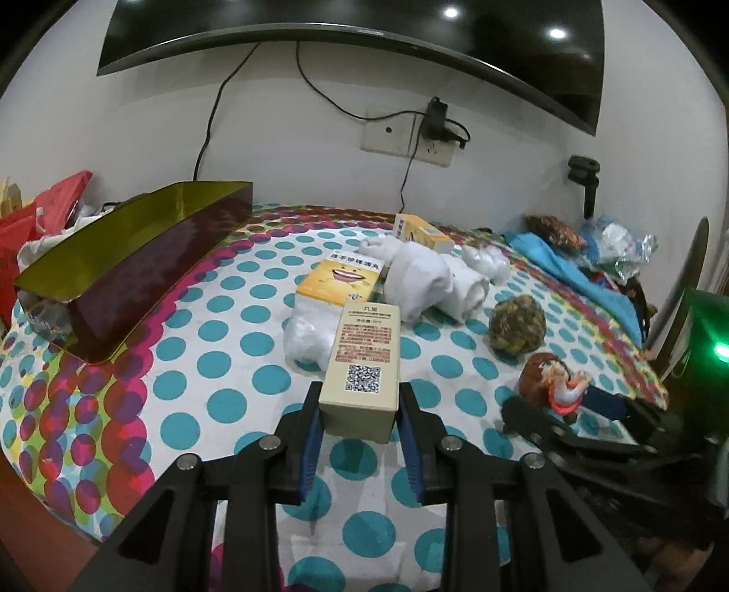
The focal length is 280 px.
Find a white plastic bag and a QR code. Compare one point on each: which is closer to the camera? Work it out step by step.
White plastic bag: pixel (310, 335), depth ≈ 16.3 cm
QR code: pixel (363, 380), depth ≈ 10.4 cm
Depths: 10.4 < 16.3
Closer: QR code
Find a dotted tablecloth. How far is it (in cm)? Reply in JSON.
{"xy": [192, 328], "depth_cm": 18.7}
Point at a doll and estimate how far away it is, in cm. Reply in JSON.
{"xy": [554, 383], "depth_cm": 14.2}
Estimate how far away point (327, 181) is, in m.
0.464
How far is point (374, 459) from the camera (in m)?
0.133
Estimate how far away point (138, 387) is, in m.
0.133
